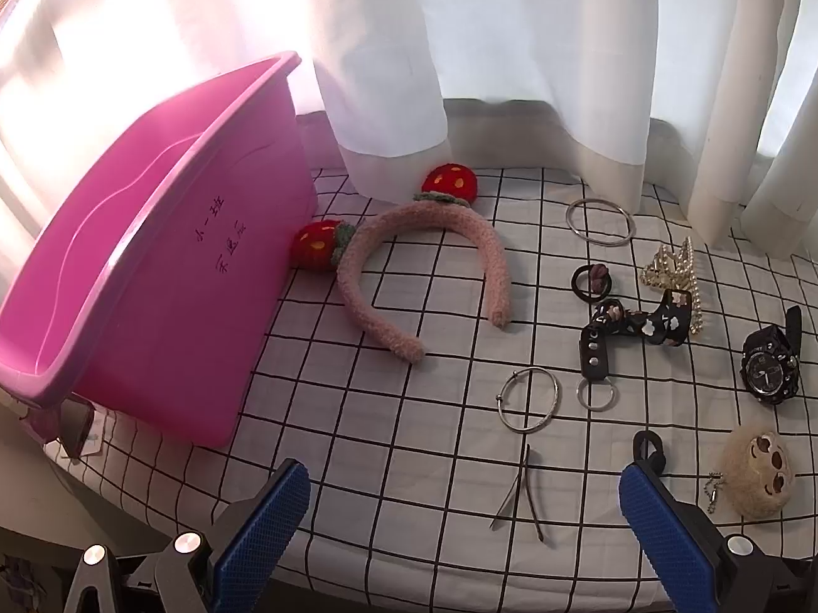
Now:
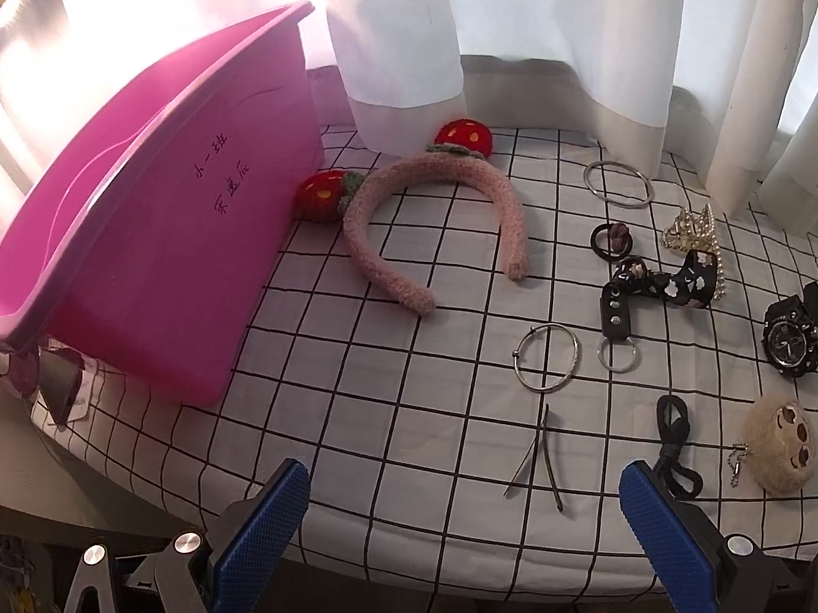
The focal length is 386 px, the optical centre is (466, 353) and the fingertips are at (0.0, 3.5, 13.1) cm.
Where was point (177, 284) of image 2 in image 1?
[186, 340]
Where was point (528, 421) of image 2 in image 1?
[512, 459]
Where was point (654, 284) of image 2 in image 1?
[631, 324]
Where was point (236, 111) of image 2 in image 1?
[230, 172]
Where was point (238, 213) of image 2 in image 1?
[239, 267]
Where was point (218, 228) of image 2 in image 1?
[220, 283]
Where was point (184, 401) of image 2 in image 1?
[195, 442]
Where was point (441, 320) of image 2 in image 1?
[430, 367]
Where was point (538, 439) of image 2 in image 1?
[520, 477]
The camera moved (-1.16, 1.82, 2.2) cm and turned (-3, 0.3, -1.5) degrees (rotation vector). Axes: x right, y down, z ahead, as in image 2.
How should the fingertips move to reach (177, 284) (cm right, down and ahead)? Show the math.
In image 1: (186, 340)
Lens distortion: too large to triangulate
Estimated depth ≈ 18.4 cm
Right of the camera ≈ -17.6 cm
Down from the camera ≈ -4.2 cm
Offset = (right, down, depth) - fingertips = (-17.6, -4.2, 18.4) - (0.0, 3.5, 13.1) = (-17.6, -7.7, 5.3) cm
Would closing now pinch that exact spot? no
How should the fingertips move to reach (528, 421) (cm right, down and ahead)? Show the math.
In image 1: (512, 459)
Lens distortion: small
Without the rotation = (512, 459) rotated by (3, -0.3, 1.5) degrees = (507, 439)
Disparity in x = 507 - 528 = -21 px
Pixels from centre = 507 - 466 = 41 px
Depth = (focal length × move right - pixels from centre × move ahead) / disparity = (386 × (-1.16) - 41 × 2.2) / (-21) = (-447.76 - 90.2) / (-21) = -537.96 / (-21) = 25.6 cm
Right of the camera = (x - centre x) × depth / focal length = (528 - 466) × 25.6 / 386 = 4.1 cm
Down from the camera = (y - centre y) × depth / focal length = (421 - 353) × 25.6 / 386 = 4.5 cm
Offset = (right, down, depth) - fingertips = (4.1, 4.5, 25.6) - (0.0, 3.5, 13.1) = (4.1, 1.0, 12.5) cm
Would closing now pinch that exact spot? no
